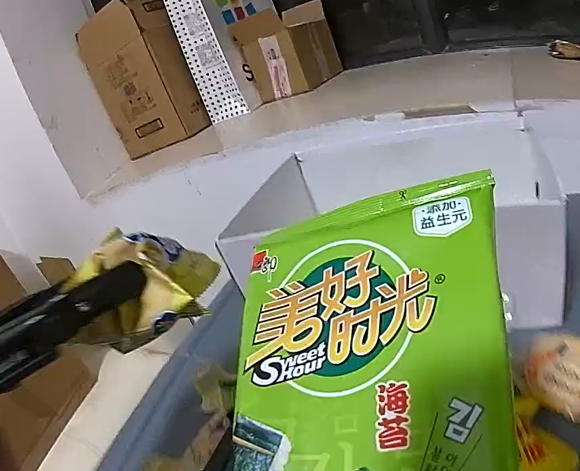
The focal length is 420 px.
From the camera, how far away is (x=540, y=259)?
10.39 inches

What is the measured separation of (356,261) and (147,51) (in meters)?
0.900

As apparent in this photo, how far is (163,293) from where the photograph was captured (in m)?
0.200

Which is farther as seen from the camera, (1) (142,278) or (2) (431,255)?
(1) (142,278)

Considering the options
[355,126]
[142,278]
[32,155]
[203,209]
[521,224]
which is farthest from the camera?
[32,155]

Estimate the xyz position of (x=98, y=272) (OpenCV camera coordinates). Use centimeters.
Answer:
(-9.9, 1.4, 19.9)

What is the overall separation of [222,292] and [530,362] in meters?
0.383

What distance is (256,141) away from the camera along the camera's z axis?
63.5 cm

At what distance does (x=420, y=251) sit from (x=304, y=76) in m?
0.846

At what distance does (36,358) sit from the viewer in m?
0.143

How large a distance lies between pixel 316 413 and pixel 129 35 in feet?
3.157

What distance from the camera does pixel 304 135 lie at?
0.587 m

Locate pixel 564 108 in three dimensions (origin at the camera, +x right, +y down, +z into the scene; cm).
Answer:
(30.6, -16.8, 39.6)

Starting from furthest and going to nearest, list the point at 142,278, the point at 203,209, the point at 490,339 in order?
the point at 203,209 > the point at 142,278 > the point at 490,339

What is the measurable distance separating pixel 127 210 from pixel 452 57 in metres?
0.768

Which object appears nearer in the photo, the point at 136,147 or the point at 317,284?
the point at 317,284

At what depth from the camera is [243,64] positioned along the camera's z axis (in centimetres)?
90.7

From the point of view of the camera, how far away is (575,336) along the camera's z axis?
0.885 ft

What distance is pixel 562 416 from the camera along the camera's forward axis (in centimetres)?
21.9

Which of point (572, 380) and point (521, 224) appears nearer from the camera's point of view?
point (572, 380)

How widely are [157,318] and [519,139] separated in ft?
1.329

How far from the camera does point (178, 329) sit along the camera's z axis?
0.961 meters

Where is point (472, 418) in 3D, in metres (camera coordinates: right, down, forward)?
(0.036, 0.036, 0.072)
